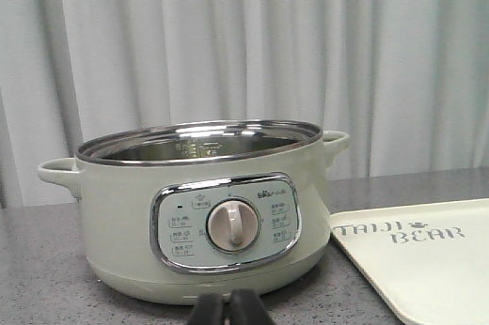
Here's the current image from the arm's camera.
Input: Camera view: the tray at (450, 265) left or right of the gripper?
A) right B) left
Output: A
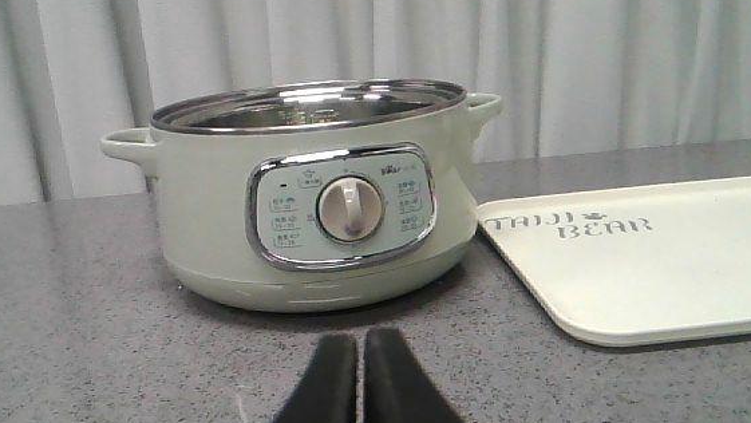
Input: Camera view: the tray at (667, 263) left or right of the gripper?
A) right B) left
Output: A
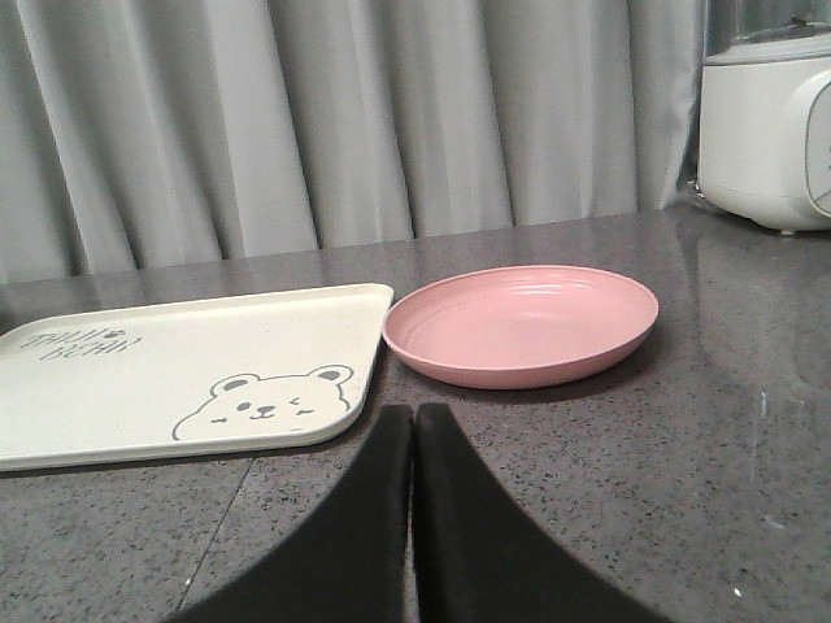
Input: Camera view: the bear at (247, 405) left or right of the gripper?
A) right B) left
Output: B
